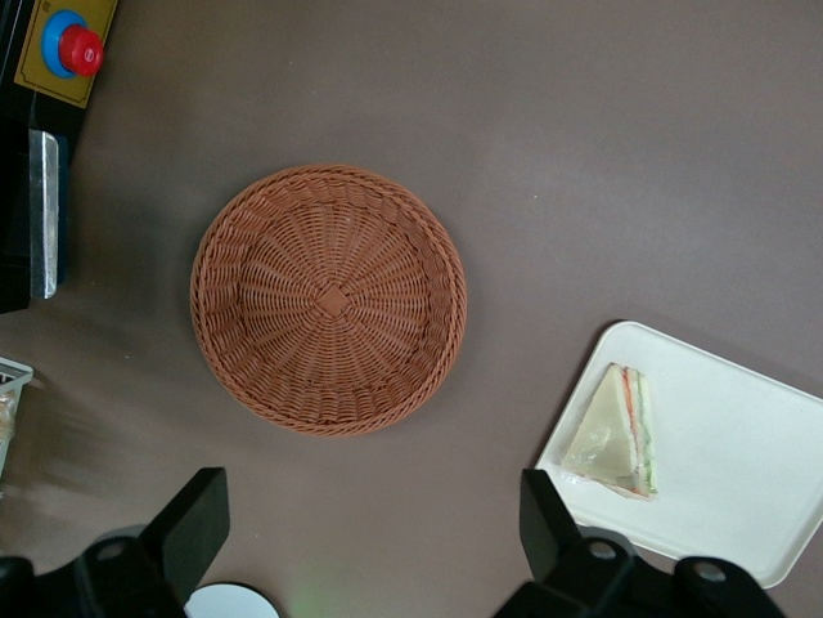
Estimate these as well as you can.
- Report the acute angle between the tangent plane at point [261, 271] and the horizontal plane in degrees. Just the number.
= 2
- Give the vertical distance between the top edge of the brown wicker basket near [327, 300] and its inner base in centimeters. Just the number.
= 4.8
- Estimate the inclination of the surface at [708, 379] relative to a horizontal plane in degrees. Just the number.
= 0
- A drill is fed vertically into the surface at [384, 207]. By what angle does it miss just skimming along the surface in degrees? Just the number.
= 31
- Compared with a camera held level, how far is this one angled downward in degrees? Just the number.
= 79
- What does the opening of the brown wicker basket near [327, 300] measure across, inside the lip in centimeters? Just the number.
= 27.5
